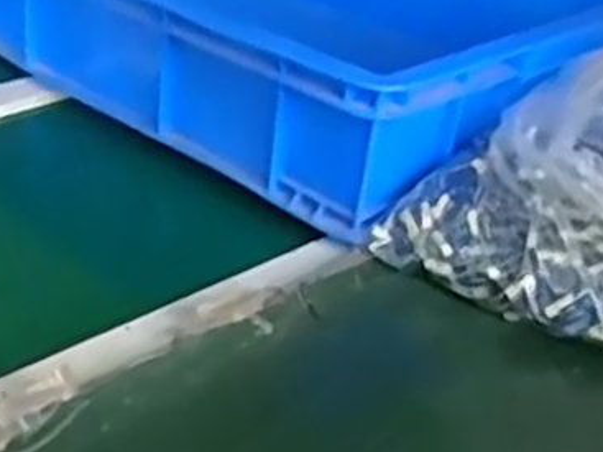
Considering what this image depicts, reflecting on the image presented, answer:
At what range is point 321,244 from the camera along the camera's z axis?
0.709 metres

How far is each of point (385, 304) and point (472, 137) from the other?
0.456 ft

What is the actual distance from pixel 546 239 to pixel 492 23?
15.42 inches

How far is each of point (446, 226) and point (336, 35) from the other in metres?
0.466

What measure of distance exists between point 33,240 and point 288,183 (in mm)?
335

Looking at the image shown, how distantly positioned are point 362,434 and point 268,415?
5.2cm

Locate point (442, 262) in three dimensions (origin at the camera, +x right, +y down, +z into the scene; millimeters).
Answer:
(85, 23, 685)

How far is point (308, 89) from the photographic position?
0.691 meters

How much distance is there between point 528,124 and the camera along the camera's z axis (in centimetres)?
70.9

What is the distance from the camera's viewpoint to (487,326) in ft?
2.197

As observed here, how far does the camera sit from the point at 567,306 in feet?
2.117

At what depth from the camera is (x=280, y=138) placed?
734 mm

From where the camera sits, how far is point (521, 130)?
702 mm

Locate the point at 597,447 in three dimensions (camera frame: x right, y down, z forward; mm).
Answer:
(158, 121, 616)

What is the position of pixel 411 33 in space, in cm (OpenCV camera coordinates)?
(10.1, -18.3, 106.5)

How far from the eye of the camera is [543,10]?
96.6 cm

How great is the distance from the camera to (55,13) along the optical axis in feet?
2.840

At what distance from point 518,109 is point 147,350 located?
294 mm
